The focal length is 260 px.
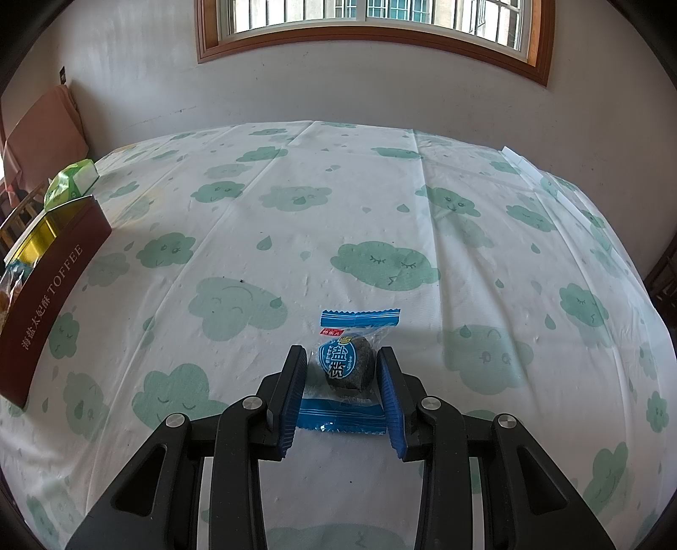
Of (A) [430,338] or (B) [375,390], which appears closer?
(B) [375,390]

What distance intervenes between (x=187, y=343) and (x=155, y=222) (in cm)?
16.1

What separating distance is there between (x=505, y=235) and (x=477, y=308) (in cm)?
10.2

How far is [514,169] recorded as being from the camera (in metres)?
0.321

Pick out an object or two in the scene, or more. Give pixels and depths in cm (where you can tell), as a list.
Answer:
- window (372, 25)
- blue-wrapped dark snack (348, 363): 10.8 cm

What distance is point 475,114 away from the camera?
762 mm

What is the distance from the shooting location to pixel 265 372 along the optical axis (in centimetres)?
12.4

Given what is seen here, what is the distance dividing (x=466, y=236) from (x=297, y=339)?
6.18 inches

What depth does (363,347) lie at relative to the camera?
114 millimetres

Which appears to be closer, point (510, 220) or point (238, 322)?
point (238, 322)

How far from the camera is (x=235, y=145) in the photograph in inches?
13.36

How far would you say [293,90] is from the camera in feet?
2.852

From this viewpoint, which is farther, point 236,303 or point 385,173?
point 385,173

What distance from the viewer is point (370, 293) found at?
158 mm

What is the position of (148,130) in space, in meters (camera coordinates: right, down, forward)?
(-1.204, -0.987, 1.086)

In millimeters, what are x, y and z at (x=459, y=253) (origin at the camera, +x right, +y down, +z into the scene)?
(92, -25, 183)

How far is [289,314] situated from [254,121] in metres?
1.222

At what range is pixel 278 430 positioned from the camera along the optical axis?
0.071m
